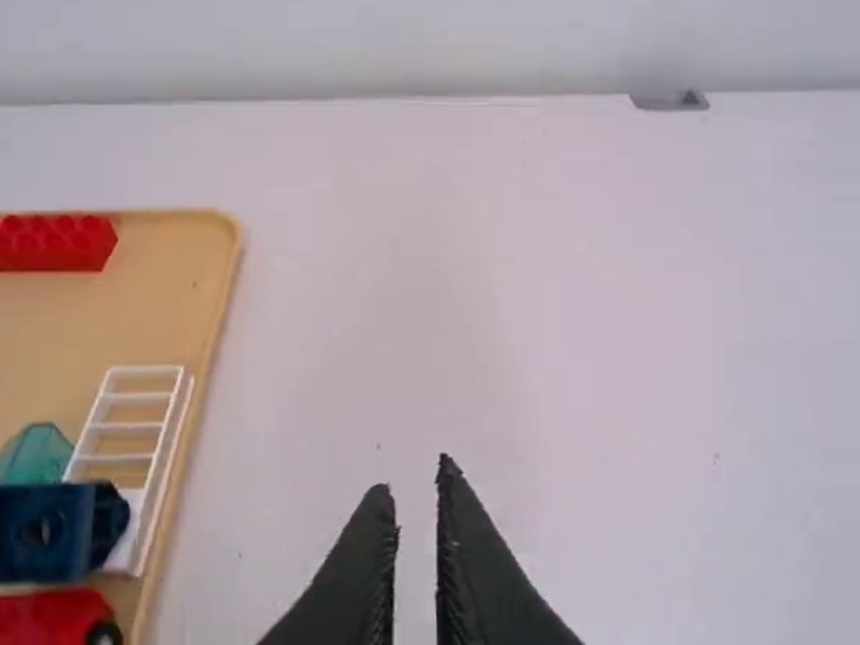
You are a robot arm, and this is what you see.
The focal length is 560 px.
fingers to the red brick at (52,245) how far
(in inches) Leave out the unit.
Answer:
13.0
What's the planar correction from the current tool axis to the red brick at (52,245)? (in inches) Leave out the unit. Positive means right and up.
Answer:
[-8.6, -1.6]
